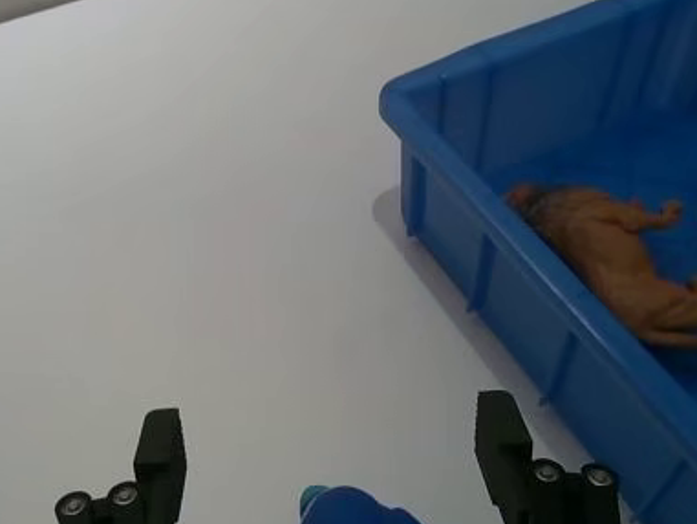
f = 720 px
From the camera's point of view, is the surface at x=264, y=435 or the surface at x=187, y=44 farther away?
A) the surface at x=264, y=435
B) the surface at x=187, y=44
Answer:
B
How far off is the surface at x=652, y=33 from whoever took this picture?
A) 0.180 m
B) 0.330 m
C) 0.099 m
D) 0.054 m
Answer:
B
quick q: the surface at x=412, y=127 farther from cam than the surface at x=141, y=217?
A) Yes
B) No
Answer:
B
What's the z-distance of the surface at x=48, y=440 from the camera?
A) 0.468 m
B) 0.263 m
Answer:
B
